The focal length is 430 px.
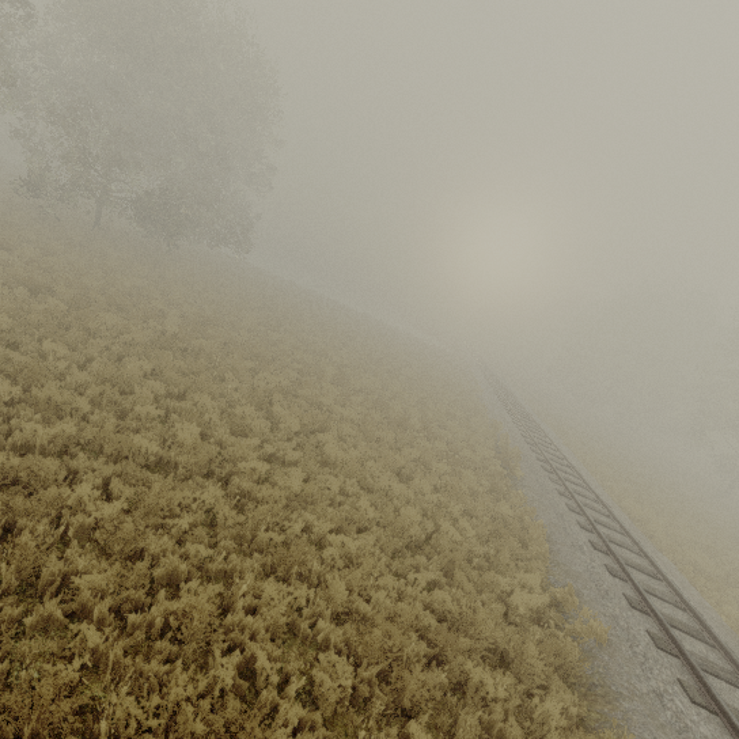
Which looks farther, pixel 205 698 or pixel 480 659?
pixel 480 659

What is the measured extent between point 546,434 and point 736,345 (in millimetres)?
22466

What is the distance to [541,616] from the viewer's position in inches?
349

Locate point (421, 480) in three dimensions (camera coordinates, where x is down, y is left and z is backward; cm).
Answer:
(308, -143, -1183)

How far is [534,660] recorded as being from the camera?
6741 mm

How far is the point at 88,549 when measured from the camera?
220 inches

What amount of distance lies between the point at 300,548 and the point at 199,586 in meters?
1.58

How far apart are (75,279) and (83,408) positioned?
9190mm

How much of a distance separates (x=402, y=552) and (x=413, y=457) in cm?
482

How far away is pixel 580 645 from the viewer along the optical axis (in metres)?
8.08

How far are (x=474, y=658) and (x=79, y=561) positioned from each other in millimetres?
5856

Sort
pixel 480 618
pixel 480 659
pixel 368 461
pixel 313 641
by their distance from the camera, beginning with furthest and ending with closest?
pixel 368 461
pixel 480 618
pixel 480 659
pixel 313 641

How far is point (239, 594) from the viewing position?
5.89 metres

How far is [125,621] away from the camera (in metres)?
5.15

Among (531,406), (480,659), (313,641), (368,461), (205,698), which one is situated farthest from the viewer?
(531,406)

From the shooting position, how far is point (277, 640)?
5498mm

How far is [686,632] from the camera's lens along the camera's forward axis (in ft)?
31.6

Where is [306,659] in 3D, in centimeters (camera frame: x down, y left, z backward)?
(398, 87, -572)

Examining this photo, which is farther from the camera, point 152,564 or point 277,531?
point 277,531

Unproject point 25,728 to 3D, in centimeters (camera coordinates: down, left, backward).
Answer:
(314, 300, -356)

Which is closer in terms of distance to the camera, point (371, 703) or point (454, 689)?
point (371, 703)
